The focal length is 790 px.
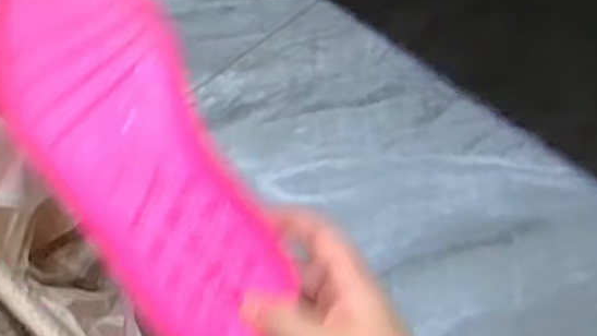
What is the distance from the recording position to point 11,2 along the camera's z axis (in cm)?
40.1

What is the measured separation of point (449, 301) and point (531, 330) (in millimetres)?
57

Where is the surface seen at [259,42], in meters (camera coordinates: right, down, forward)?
(-0.034, -0.110, 0.685)

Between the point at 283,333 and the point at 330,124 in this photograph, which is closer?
the point at 283,333

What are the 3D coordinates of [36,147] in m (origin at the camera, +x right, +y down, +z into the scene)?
(-0.138, -0.011, 0.404)

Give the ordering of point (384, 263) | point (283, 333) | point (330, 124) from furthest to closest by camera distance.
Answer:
point (330, 124) > point (384, 263) > point (283, 333)

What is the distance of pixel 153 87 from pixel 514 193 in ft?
1.08

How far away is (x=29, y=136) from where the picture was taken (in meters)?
0.40

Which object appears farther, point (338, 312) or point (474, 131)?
point (474, 131)

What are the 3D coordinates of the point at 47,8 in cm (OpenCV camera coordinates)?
(-13.3, -8.5, 40.8)

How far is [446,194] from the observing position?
0.62 m

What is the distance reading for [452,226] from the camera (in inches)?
23.54

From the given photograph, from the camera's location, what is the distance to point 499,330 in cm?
55.9

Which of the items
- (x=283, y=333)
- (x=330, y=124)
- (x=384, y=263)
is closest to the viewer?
(x=283, y=333)

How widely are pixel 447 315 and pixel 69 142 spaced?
0.29 m

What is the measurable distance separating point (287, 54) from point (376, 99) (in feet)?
0.28

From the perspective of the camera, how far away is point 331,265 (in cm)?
40.0

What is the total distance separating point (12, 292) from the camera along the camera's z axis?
975 millimetres

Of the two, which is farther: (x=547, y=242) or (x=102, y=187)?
(x=547, y=242)

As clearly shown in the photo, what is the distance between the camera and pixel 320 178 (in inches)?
24.00

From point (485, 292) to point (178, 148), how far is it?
0.900ft

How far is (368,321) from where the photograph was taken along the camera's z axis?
0.38 meters

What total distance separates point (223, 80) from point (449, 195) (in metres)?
0.20
